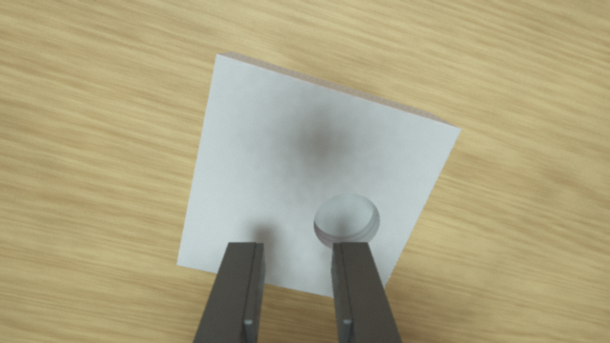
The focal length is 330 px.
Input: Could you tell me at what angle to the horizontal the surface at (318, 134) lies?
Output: 0 deg
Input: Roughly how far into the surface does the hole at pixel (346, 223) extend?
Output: 11 millimeters
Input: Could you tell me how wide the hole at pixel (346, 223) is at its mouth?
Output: 26 millimeters
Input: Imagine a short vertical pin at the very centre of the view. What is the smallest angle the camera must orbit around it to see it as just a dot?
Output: 22 deg
